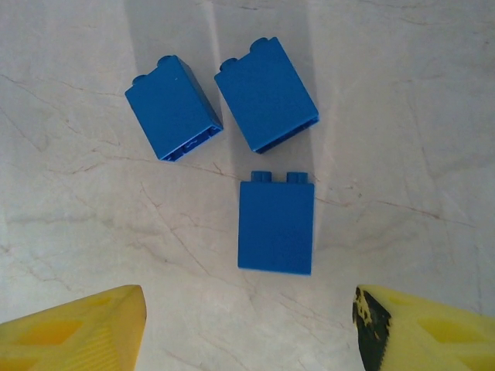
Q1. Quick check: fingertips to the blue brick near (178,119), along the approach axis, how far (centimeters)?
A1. 6.9 centimeters.

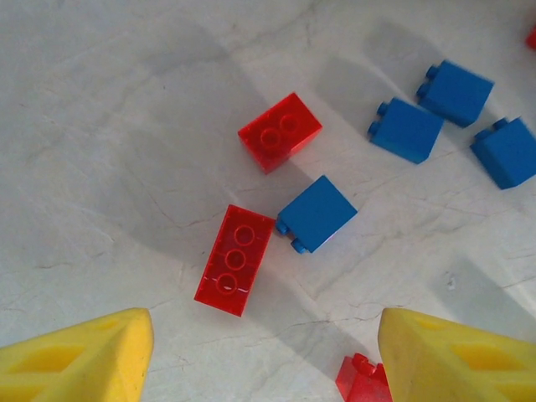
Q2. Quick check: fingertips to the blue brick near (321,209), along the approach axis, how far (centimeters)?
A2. 11.0 centimeters.

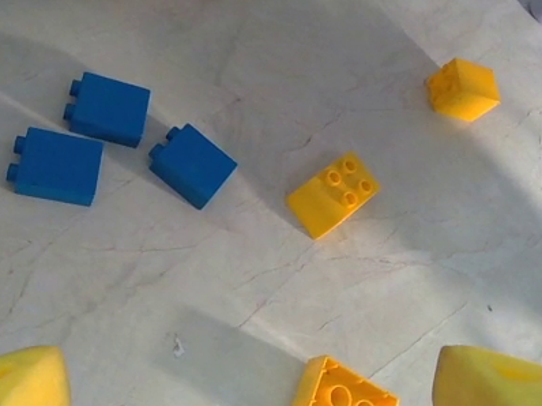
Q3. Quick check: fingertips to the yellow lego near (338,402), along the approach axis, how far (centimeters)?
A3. 12.6 centimeters.

